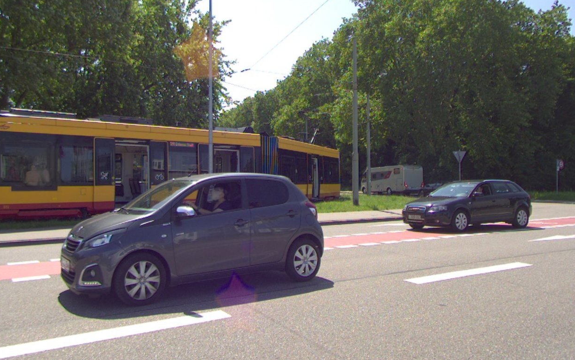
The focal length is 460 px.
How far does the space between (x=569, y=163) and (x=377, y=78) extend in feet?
63.8

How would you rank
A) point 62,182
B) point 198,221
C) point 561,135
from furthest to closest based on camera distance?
point 561,135 > point 62,182 > point 198,221

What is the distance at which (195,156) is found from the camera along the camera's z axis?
17.4m

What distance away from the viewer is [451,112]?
149 feet

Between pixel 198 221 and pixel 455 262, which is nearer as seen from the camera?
pixel 198 221

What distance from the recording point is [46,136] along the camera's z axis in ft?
45.1

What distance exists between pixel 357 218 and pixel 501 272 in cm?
1011

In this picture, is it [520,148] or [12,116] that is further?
[520,148]

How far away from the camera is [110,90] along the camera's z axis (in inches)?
1072

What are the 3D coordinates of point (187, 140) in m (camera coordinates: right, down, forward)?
(-3.89, -1.48, 17.31)

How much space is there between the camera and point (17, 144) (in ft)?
50.1

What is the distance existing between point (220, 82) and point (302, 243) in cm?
3885

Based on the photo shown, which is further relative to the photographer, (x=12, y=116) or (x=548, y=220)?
(x=548, y=220)

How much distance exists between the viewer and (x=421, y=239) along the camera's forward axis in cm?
1067

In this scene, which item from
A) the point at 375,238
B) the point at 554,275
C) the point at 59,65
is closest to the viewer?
the point at 554,275

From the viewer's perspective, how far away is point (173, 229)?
17.3ft

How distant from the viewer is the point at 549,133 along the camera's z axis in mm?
46807

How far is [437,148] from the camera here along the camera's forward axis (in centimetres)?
4847

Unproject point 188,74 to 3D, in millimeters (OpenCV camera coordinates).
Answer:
(-8119, -8288, 36691)

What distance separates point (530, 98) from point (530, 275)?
142ft

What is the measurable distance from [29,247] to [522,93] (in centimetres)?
4384

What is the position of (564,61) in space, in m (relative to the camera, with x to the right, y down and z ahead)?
(24.89, -10.32, 44.49)

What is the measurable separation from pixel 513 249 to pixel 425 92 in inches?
1732
